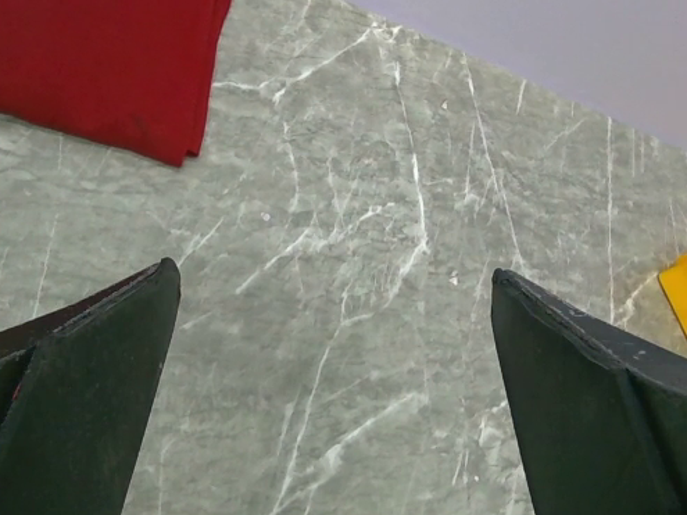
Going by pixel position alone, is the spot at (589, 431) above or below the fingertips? Below
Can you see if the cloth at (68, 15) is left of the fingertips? Yes
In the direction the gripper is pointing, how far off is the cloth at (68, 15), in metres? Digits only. 0.271
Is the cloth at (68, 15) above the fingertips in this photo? Yes
